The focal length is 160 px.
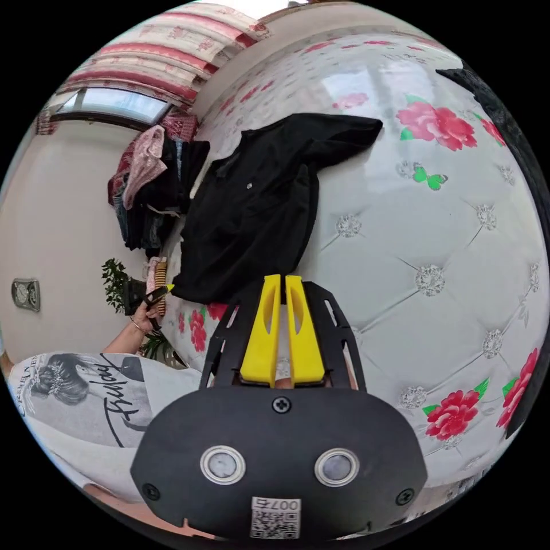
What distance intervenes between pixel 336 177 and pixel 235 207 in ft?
0.935

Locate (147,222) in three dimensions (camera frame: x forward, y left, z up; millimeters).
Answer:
(847, 849, 386)

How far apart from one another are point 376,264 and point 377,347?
11.7 cm

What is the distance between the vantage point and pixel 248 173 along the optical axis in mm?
417

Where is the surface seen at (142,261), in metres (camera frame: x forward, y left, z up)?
(1.587, 1.604, 0.226)

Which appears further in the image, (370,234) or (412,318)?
(370,234)

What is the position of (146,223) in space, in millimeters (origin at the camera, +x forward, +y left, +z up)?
(852, 858, 381)

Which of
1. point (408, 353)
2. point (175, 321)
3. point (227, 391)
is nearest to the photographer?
point (227, 391)

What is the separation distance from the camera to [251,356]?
0.218ft

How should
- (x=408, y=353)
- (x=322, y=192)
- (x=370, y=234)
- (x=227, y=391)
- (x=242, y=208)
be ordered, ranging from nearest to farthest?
(x=227, y=391), (x=408, y=353), (x=370, y=234), (x=322, y=192), (x=242, y=208)

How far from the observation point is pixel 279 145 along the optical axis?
331 mm

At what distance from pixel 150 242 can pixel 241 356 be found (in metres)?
1.357

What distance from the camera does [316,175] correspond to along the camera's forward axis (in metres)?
0.271

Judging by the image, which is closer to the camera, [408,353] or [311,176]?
[408,353]

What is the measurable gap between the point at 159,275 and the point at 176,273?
269 mm

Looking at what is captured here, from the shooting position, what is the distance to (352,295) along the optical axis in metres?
0.221

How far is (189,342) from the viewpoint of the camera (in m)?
0.593

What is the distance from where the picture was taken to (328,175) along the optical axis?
259 mm

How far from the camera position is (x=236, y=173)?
18.05 inches

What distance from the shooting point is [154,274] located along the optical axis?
925 millimetres

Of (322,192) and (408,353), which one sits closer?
(408,353)

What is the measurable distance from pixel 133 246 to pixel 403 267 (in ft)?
4.819

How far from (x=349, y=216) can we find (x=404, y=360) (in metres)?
0.230
